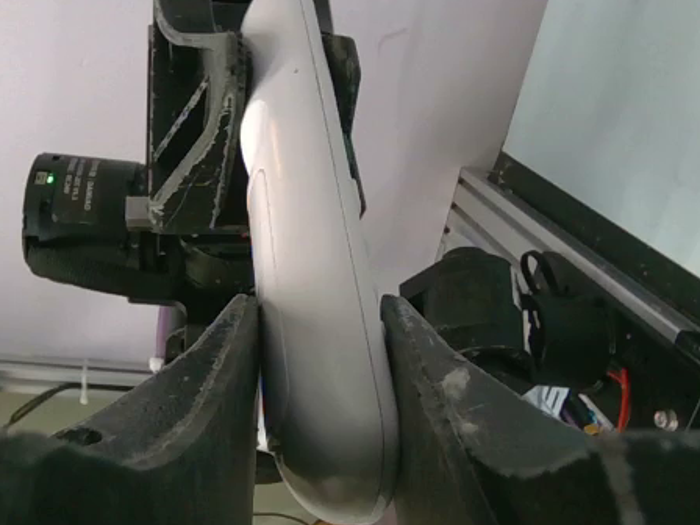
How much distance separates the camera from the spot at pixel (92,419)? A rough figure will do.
The camera is 81 millimeters from the spot at pixel (92,419).
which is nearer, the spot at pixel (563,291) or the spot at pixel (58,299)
The spot at pixel (563,291).
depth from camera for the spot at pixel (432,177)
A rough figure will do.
Its depth is about 741 millimeters.
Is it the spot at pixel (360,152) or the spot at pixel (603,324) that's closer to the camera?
the spot at pixel (603,324)
